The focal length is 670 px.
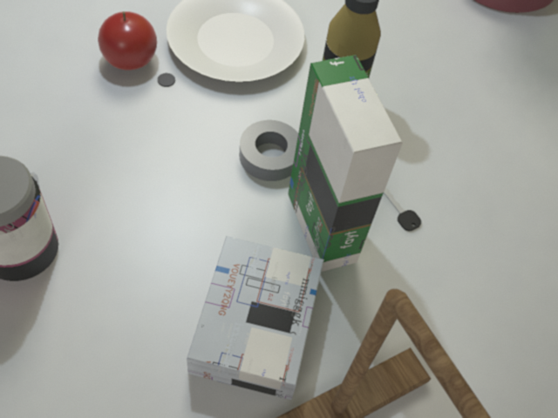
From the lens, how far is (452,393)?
13.10 inches

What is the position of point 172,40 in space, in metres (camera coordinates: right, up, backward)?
(-0.115, 0.181, -0.722)

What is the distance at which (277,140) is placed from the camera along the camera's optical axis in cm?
67.0

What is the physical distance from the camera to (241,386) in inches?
21.07

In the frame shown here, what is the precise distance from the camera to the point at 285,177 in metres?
0.652

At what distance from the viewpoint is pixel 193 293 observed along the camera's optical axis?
22.81 inches

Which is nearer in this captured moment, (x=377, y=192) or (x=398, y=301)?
(x=398, y=301)

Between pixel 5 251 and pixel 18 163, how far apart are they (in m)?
0.070

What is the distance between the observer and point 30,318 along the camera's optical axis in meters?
0.555

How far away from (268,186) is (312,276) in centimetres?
12.4

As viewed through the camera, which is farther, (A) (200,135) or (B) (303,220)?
(A) (200,135)

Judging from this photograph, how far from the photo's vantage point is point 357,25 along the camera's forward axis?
0.602 meters

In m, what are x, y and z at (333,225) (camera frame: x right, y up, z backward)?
(0.043, -0.014, -0.535)

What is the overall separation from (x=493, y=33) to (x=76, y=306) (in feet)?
1.848

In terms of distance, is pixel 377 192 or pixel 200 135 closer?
pixel 377 192

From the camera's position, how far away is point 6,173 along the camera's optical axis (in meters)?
0.510

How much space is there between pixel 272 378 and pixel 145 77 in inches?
14.22
